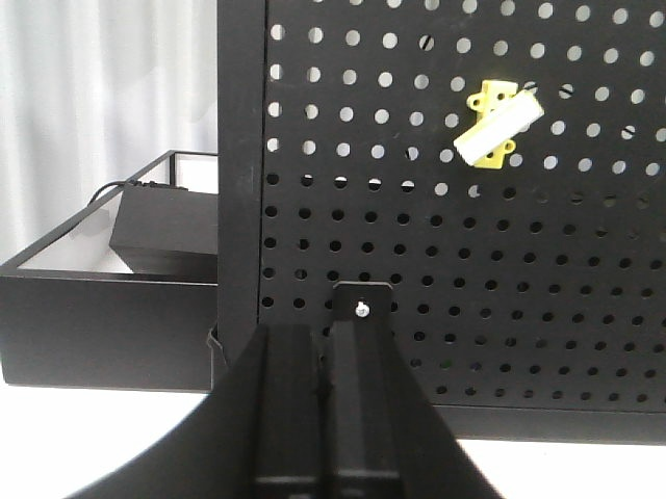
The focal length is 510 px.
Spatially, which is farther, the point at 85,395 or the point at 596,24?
the point at 85,395

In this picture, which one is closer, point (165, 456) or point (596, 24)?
point (165, 456)

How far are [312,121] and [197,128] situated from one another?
730 millimetres

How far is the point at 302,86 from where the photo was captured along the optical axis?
0.730 ft

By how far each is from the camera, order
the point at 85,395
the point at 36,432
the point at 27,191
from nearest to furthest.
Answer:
the point at 36,432
the point at 85,395
the point at 27,191

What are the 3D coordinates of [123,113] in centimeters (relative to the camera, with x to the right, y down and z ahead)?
(-35.5, -20.3, 91.8)

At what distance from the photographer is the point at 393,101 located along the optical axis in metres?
0.23

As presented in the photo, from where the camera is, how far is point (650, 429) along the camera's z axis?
286 mm

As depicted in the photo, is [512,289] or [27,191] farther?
[27,191]

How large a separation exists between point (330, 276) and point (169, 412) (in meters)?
0.13

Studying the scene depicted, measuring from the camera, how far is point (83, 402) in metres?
0.30

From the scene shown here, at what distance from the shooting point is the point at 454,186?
238 mm

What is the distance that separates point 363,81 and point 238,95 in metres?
0.05

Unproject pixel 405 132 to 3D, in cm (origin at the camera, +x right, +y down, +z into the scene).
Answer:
(3.7, -4.3, 23.0)

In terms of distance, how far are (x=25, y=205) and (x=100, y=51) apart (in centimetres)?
30.9

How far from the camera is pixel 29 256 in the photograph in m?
0.31

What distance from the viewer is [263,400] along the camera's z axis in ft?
0.27

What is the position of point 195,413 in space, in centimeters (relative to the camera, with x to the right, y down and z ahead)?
(-1.9, 2.8, 7.8)

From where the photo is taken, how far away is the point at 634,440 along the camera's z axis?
0.29 m

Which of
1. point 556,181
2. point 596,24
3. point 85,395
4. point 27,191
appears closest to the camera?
point 596,24

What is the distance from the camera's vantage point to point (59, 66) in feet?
2.95

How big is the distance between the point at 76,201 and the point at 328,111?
88.0cm

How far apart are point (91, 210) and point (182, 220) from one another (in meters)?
0.15
